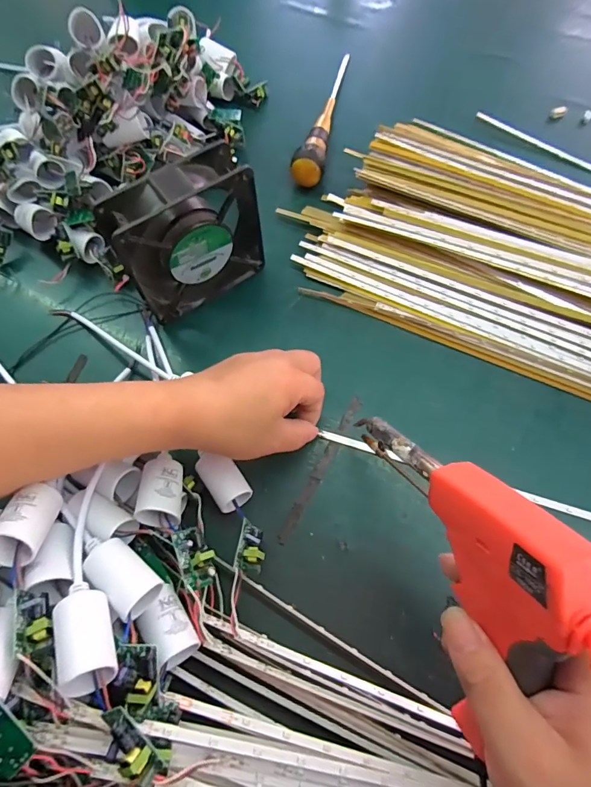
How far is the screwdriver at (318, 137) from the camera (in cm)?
49.8
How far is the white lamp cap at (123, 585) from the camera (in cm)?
26.2
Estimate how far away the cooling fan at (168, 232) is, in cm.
37.5
